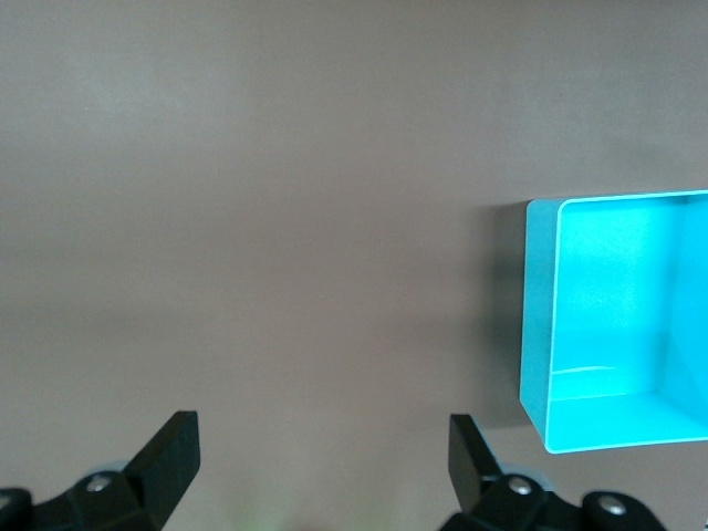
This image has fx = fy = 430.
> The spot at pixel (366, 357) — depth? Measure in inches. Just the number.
23.8
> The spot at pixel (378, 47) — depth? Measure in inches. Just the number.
20.0
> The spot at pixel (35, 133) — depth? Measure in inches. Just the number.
20.1
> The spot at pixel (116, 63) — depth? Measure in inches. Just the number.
19.6
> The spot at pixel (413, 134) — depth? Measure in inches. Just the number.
21.0
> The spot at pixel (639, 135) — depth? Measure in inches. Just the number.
21.6
